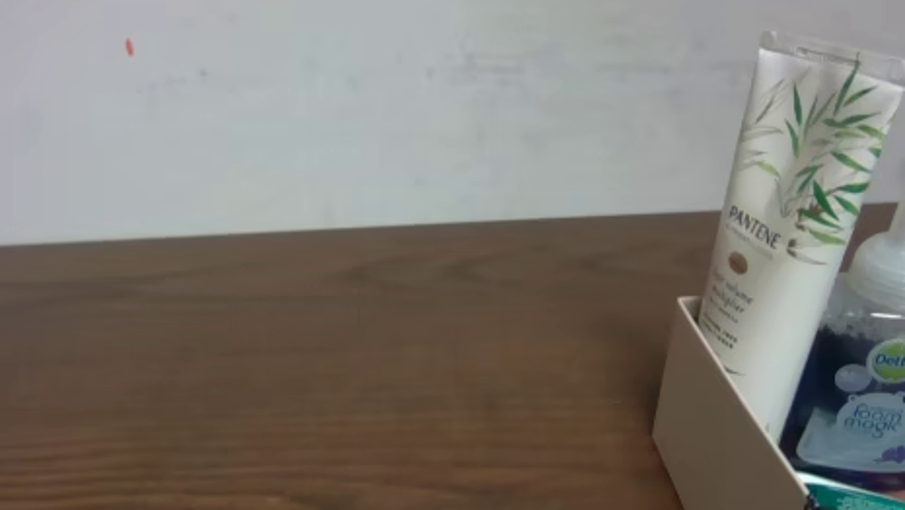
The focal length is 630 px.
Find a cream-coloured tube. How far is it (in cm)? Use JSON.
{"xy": [824, 94], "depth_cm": 22.0}
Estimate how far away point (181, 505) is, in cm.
31.9
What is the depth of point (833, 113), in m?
0.217
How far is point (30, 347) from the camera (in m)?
0.441
